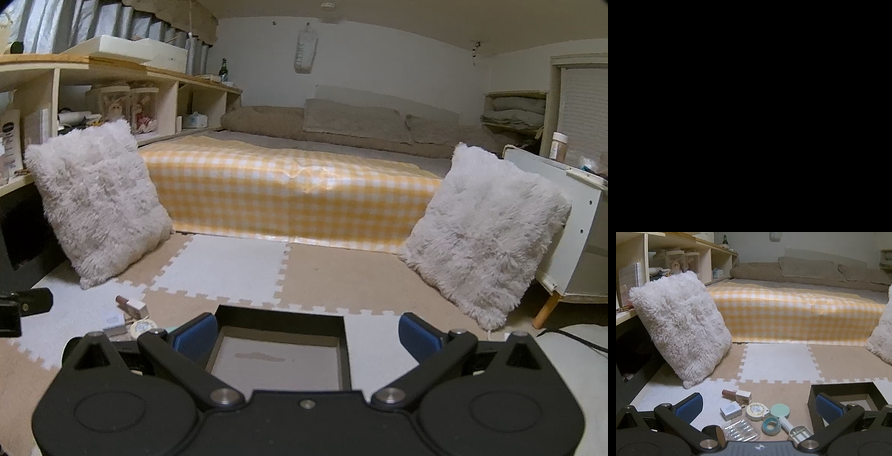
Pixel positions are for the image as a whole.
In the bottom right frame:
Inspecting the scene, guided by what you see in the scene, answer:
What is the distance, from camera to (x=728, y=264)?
166.0 cm

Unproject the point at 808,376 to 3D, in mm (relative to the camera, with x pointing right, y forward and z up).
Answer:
(186, 556, -111)

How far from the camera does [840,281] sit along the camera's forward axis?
1622 mm

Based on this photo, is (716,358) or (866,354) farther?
(866,354)

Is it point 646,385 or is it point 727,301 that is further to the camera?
point 727,301

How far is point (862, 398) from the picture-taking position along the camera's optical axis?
1.354 ft

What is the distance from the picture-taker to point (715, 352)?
58.5cm

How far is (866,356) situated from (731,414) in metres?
0.644

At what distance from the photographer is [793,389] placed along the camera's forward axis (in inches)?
19.66

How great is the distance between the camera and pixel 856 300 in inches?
28.74

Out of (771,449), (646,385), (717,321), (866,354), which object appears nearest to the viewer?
(771,449)

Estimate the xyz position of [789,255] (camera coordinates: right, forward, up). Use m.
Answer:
(0.420, 1.870, 1.086)

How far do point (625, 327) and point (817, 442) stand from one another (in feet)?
1.812

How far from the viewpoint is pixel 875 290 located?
1.578 meters

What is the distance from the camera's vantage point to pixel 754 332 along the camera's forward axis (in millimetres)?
794

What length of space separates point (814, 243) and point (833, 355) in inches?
68.39

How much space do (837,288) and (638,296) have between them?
1.752m

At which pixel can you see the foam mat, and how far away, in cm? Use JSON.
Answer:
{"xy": [778, 364], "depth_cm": 63.5}
